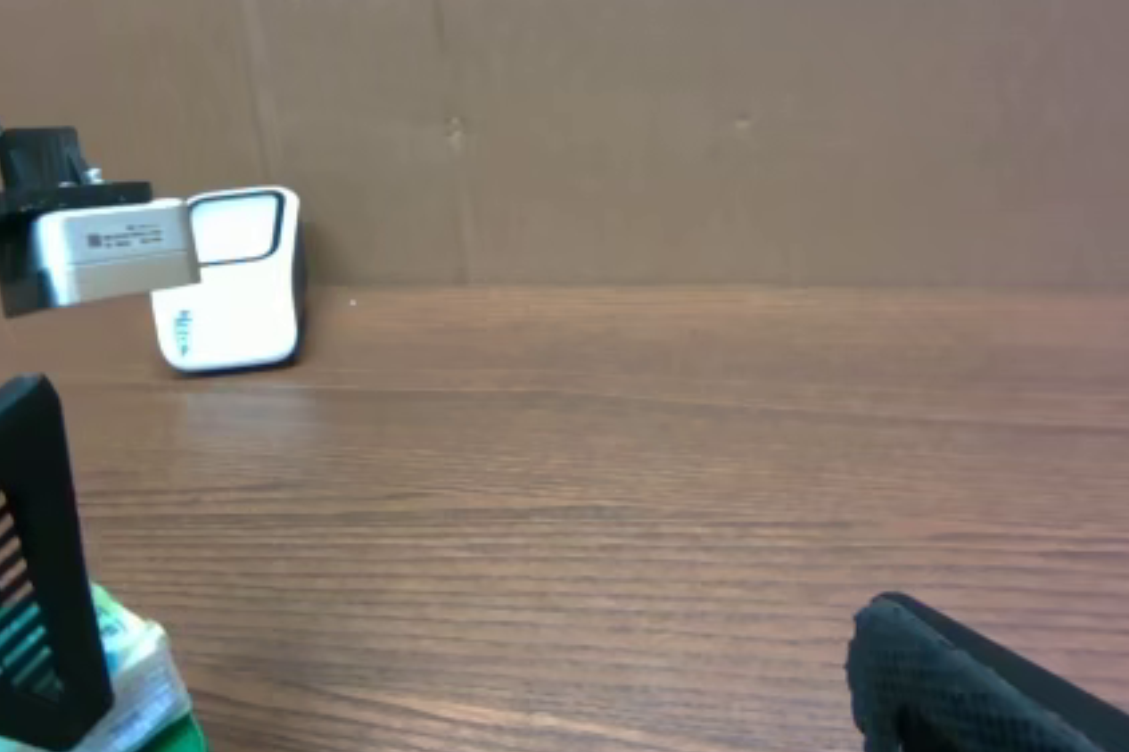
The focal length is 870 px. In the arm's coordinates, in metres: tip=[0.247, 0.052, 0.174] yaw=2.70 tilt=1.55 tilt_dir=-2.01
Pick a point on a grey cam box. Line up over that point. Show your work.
Grey cam box: at (124, 252)
Where the gripper would land: below the picture
Offset right in the picture ≈ -0.073 m
Offset up in the picture ≈ 0.116 m
Picture right, in the arm's axes = (cos(yaw), sin(yaw)) = (cos(2.70), sin(2.70)) = (-0.904, 0.427)
Picture up, in the arm's axes = (-sin(yaw), cos(yaw)) = (-0.427, -0.904)
Move = offset right * picture right + offset up * picture up = -0.073 * (-0.904, 0.427) + 0.116 * (-0.427, -0.904) = (0.016, -0.136) m
Target = tip + move = (0.247, 0.052) + (0.016, -0.136) = (0.263, -0.084) m
Distance to move = sqrt(0.016^2 + (-0.136)^2) = 0.137 m
Lined up already (within 0.02 m)? 0.137 >= 0.02, so no
